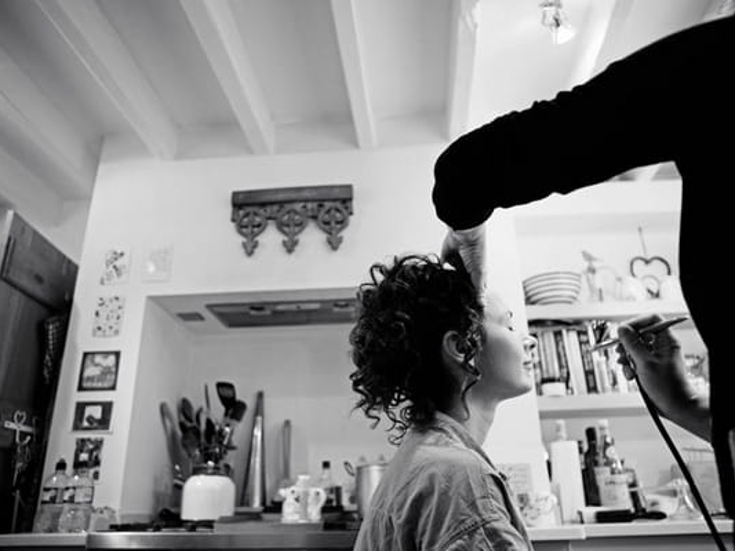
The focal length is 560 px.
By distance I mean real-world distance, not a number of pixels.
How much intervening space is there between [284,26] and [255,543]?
2015mm

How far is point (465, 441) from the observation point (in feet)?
3.32

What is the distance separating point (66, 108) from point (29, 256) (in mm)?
832

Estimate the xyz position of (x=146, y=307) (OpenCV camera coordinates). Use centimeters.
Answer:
(-104, 15, 266)

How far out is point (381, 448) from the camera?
2.76 metres

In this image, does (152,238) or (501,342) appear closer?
(501,342)

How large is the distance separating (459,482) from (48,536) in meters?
1.87

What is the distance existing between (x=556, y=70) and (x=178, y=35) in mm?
1704

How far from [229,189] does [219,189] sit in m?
0.05

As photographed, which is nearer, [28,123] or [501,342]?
[501,342]

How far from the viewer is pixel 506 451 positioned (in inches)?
93.0

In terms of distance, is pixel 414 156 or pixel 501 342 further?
pixel 414 156

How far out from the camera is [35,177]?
3201mm

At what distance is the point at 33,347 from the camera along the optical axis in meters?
2.57

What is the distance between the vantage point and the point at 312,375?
2.92 metres

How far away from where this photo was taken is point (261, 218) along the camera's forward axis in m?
2.76

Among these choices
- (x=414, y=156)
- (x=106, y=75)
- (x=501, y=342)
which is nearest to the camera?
(x=501, y=342)

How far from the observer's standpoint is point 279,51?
2.51 m

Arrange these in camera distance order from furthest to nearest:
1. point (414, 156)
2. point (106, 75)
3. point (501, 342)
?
point (414, 156) → point (106, 75) → point (501, 342)

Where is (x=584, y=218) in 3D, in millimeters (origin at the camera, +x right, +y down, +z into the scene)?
(1112, -294, 2904)

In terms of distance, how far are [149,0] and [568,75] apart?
6.12 feet

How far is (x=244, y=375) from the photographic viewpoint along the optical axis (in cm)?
295

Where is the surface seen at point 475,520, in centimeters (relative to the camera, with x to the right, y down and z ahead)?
(15, 34, 78)
